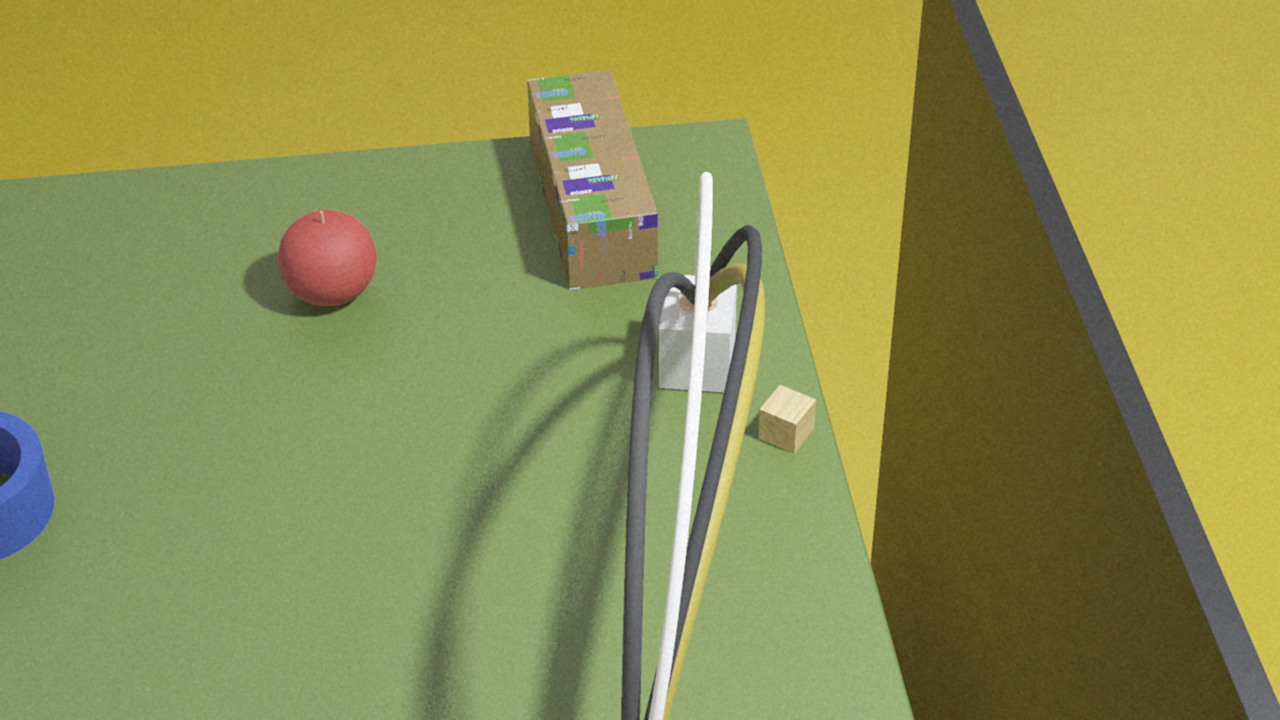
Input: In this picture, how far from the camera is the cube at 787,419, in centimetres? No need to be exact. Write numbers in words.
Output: one hundred fifty-seven centimetres
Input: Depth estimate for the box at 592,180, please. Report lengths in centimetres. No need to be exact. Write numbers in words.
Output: one hundred seventy-one centimetres
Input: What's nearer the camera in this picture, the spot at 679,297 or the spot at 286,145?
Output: the spot at 679,297
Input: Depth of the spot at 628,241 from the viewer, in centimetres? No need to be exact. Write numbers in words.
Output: one hundred seventy centimetres
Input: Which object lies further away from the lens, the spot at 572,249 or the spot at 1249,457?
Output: the spot at 1249,457
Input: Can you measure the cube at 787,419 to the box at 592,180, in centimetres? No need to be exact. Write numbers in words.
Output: twenty-seven centimetres
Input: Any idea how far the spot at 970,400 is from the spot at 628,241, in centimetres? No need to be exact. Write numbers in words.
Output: thirty-two centimetres
